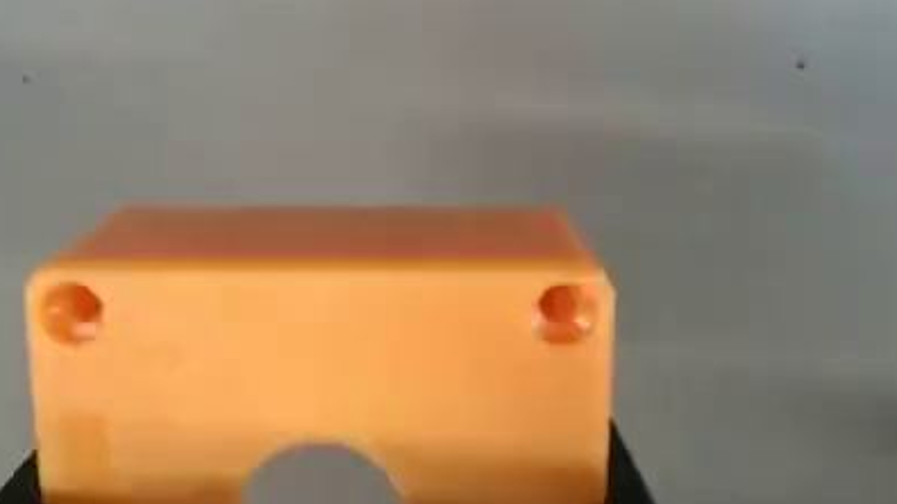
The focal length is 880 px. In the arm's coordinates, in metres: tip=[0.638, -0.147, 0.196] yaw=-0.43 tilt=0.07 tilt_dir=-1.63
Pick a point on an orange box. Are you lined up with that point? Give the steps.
Orange box: at (207, 339)
Going straight down, the gripper lands at: (343, 438)
Offset right in the picture ≈ -0.015 m
Offset up in the picture ≈ 0.034 m
Picture right, in the arm's axes = (cos(yaw), sin(yaw)) = (cos(-0.43), sin(-0.43)) = (0.909, -0.417)
Picture up, in the arm's axes = (-sin(yaw), cos(yaw)) = (0.417, 0.909)
Move = offset right × picture right + offset up × picture up = -0.015 × (0.909, -0.417) + 0.034 × (0.417, 0.909) = (0.001, 0.037) m
Goal = tip + move = (0.638, -0.147) + (0.001, 0.037) = (0.639, -0.110) m
Distance to move = √(0.001² + 0.037²) = 0.037 m
Lined up (within 0.02 m)? 0.037 ≥ 0.02, so no
